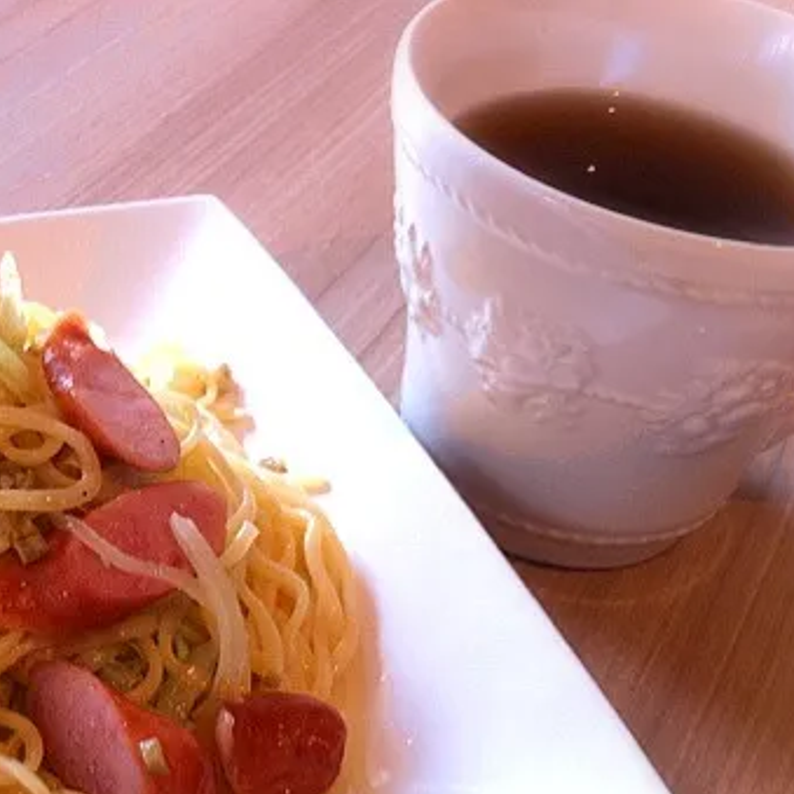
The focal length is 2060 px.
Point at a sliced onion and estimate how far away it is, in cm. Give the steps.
Location: (218, 607)
Edges: (179, 514), (244, 692)
Size in the image = √((244 − 179)² + (692 − 514)²) = 189 px
Actual size ≈ 3.5 cm
Depth = focal length × actual size ÷ size in the image = 2060 × 3.5 ÷ 189 = 38.1 cm
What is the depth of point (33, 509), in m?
0.388
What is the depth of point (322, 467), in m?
0.428
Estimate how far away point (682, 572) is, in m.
0.419
